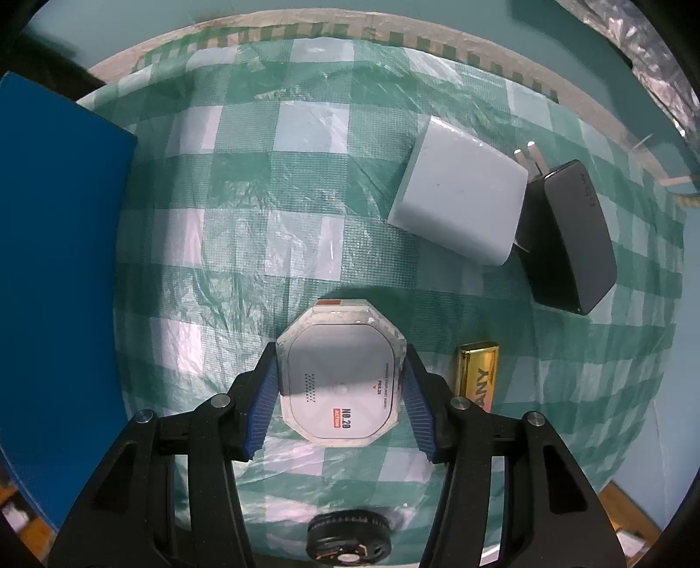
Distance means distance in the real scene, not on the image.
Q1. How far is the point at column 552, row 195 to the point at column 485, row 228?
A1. I get 35 mm.

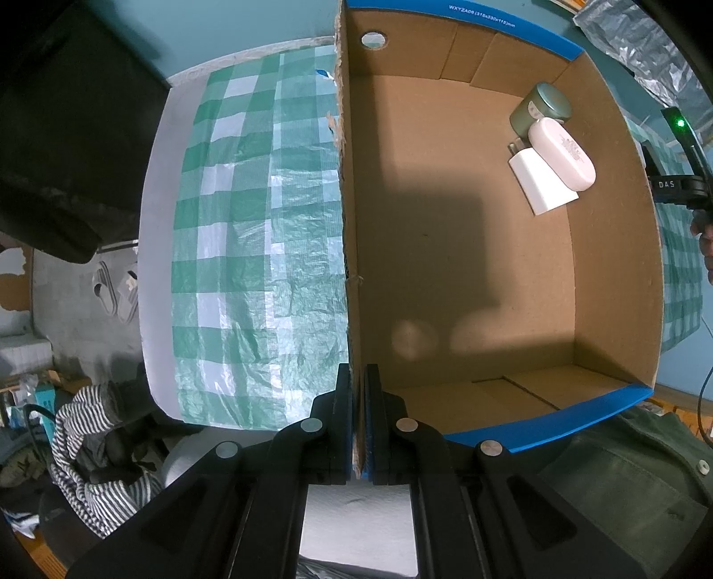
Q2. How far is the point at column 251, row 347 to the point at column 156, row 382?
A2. I get 123 mm.

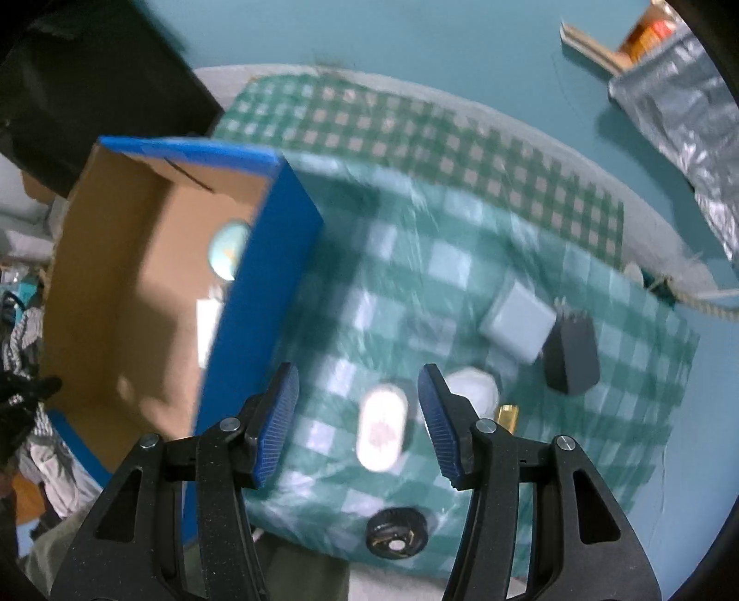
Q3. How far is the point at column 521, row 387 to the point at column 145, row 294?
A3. I get 392 mm.

